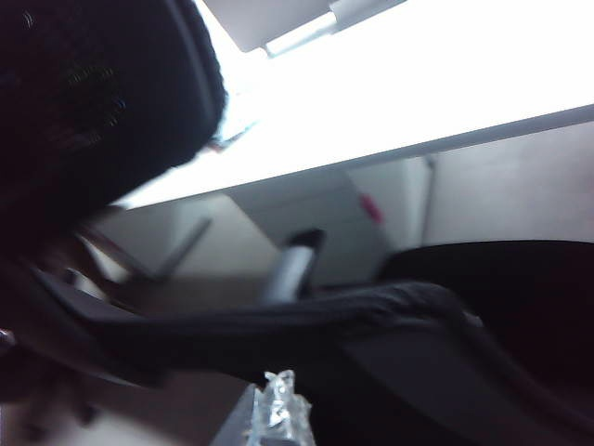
depth of the spot at pixel x=389, y=229 = 125.9 cm
depth of the spot at pixel x=359, y=60 = 92.2 cm
depth of the spot at pixel x=529, y=198 = 135.3 cm
depth of the spot at pixel x=522, y=263 = 65.5 cm
depth of the spot at pixel x=291, y=65 = 116.5 cm
depth of the spot at pixel x=544, y=124 = 50.7 cm
distance between the spot at pixel x=529, y=198 and the spot at pixel x=544, y=124 = 95.2 cm
the spot at pixel x=453, y=32 range from camera = 76.5 cm
